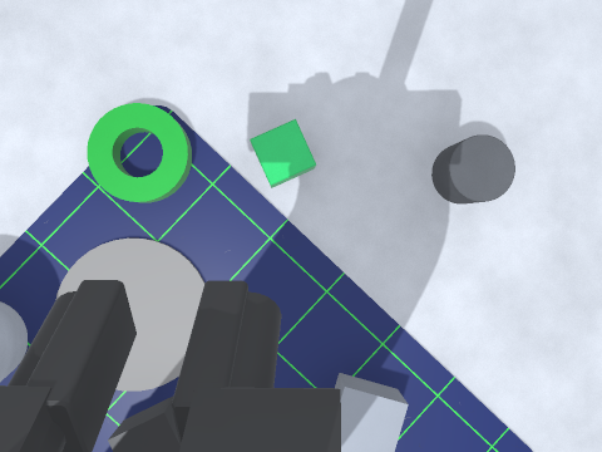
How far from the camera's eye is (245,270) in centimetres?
41.1

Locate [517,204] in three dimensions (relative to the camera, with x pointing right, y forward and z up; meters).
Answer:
(0.154, 0.419, 0.016)

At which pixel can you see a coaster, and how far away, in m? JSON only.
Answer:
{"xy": [153, 304], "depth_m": 0.405}

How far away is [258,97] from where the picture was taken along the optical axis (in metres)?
0.413

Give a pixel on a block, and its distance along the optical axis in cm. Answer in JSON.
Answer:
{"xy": [148, 431], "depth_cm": 37.2}

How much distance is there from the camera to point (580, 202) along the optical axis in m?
0.421

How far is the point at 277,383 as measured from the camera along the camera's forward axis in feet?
1.352

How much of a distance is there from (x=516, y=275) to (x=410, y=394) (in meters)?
0.113

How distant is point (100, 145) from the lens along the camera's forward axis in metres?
0.389

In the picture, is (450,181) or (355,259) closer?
(450,181)

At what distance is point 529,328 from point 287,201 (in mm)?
194

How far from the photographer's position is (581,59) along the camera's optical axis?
420 mm

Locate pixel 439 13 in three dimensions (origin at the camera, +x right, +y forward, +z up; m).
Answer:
(0.098, 0.417, 0.150)

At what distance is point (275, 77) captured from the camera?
41.3 cm

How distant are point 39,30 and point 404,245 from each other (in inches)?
11.29

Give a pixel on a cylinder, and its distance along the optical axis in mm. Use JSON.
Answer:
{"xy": [474, 170], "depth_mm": 371}

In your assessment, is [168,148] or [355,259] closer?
[168,148]

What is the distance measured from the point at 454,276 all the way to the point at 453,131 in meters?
0.103

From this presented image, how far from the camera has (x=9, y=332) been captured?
0.375 m
